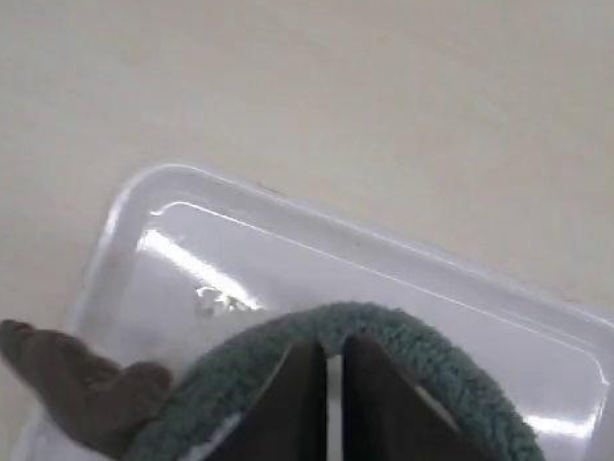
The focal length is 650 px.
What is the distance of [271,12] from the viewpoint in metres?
0.328

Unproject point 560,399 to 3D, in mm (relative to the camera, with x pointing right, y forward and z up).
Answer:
(120, 308, -80)

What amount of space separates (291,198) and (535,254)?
0.398 feet

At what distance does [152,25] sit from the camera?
1.075 feet

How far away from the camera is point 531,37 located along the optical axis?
0.328 m

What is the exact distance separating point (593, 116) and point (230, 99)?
0.179m

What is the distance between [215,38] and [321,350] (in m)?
0.250

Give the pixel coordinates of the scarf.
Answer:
(441, 354)

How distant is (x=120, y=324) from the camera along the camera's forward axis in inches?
12.28

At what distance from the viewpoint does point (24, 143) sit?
322 millimetres

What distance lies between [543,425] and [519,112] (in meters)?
0.151

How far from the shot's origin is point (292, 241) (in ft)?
1.036

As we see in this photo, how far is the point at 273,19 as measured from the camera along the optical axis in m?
0.328

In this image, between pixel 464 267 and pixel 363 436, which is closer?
pixel 363 436

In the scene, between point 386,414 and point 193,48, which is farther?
point 193,48

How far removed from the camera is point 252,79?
32.4cm

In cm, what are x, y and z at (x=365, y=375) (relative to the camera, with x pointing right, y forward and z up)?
(0.9, 9.8, -2.2)
